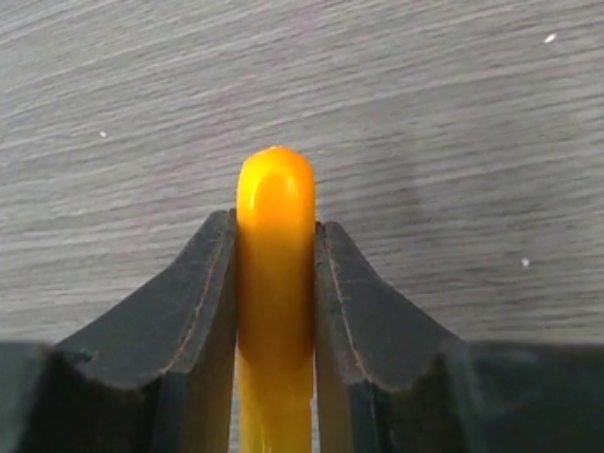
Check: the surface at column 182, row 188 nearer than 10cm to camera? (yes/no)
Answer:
no
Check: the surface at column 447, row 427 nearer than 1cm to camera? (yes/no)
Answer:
no
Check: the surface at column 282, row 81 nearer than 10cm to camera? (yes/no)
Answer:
no
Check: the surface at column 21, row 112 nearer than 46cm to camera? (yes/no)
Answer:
yes
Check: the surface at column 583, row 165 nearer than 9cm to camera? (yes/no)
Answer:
no
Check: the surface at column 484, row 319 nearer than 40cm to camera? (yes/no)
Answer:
yes
